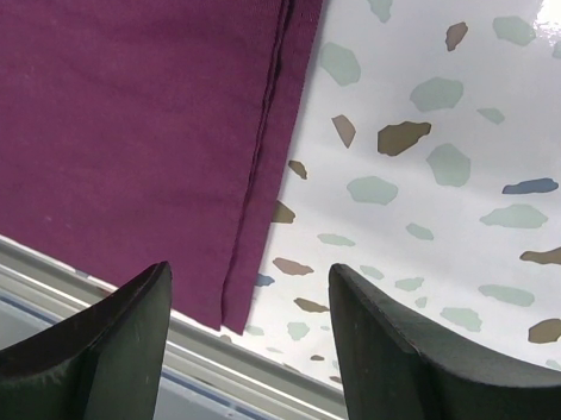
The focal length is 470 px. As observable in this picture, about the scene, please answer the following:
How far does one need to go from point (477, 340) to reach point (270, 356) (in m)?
0.134

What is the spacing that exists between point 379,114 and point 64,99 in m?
0.139

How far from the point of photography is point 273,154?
7.43 inches

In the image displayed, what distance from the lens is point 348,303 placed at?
0.118m

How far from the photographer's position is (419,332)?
3.51 inches

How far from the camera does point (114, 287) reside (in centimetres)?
32.7

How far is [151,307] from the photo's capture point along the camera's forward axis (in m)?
0.115

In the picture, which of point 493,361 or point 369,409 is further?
point 369,409

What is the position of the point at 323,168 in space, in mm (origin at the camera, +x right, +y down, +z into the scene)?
(17, -17, 188)

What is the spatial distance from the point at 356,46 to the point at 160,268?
0.300ft

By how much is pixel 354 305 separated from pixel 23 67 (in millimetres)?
181

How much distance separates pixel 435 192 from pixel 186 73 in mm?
103

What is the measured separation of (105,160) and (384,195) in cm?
13.4

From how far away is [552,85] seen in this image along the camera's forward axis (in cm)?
13.8

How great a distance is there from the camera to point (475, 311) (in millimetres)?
214

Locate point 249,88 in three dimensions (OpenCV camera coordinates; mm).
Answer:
(-11, -44, 170)

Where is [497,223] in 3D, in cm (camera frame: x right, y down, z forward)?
(8.0, 0.5, 17.8)

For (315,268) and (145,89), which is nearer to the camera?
(145,89)

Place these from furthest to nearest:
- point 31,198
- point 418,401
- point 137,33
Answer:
1. point 31,198
2. point 137,33
3. point 418,401

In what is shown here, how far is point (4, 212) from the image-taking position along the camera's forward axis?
29.6 centimetres

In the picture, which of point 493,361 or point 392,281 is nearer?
point 493,361

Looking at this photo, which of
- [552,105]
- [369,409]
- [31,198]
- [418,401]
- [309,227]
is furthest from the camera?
[31,198]

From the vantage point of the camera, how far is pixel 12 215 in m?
0.295
